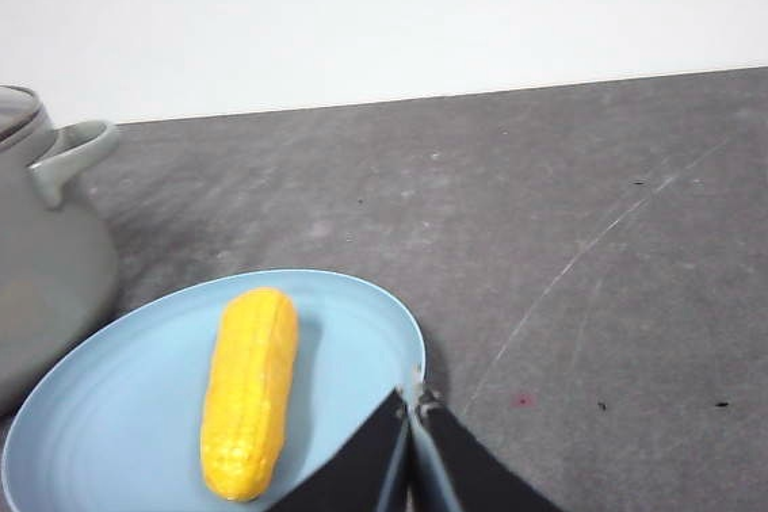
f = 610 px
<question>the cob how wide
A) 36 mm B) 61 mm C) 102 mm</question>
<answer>A</answer>
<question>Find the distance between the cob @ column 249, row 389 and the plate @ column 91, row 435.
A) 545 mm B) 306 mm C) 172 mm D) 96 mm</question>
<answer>D</answer>
